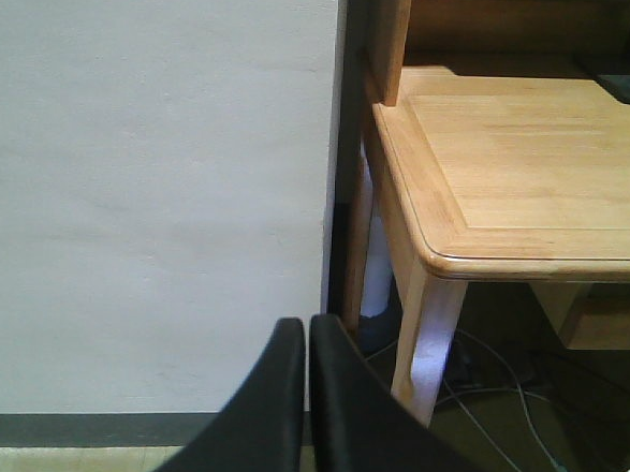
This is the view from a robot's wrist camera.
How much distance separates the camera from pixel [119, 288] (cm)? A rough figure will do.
Depth: 84cm.
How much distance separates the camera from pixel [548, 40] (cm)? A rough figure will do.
Depth: 85cm.
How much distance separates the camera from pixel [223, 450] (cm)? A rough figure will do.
Depth: 7cm.
